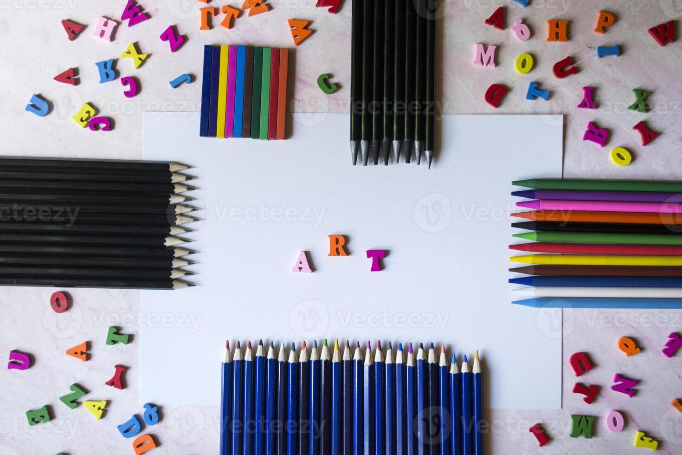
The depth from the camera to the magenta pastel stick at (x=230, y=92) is 44.0 cm.
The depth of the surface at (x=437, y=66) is 45.0 cm.
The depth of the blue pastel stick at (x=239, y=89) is 43.9 cm.
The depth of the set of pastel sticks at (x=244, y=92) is 43.8 cm.
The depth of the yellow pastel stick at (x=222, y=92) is 44.0 cm.
